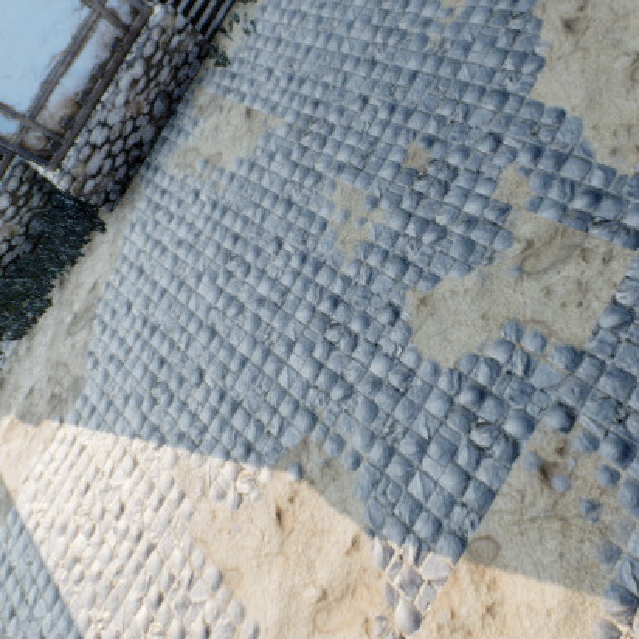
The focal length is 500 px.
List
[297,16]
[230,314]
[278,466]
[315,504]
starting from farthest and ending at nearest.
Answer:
[297,16] > [230,314] > [278,466] > [315,504]

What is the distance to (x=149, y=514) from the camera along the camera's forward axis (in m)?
6.64

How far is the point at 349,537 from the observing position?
5.10 meters

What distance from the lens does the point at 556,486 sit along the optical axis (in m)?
4.18

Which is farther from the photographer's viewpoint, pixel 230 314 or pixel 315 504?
pixel 230 314

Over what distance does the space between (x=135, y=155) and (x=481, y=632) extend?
8.20 metres

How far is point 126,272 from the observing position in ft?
26.8

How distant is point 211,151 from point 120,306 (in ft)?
9.19

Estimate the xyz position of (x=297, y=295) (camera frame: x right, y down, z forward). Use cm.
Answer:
(-25, -32, 618)

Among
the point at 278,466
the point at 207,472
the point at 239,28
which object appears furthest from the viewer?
the point at 239,28

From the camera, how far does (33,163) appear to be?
8577mm

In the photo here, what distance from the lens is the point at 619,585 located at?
3801 mm

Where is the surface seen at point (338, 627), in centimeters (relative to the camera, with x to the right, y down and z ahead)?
(22, 290, 497)

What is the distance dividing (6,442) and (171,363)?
368cm

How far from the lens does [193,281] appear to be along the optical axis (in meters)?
7.26

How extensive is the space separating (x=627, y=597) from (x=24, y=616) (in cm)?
753

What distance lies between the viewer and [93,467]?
7.42m

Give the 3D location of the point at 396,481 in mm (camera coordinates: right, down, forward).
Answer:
(779, 1571, 4963)

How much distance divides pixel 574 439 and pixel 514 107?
350 centimetres

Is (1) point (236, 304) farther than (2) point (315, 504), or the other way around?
(1) point (236, 304)

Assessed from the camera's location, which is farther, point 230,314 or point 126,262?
point 126,262

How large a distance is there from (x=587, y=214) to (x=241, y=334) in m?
4.26

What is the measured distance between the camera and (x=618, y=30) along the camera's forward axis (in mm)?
4686
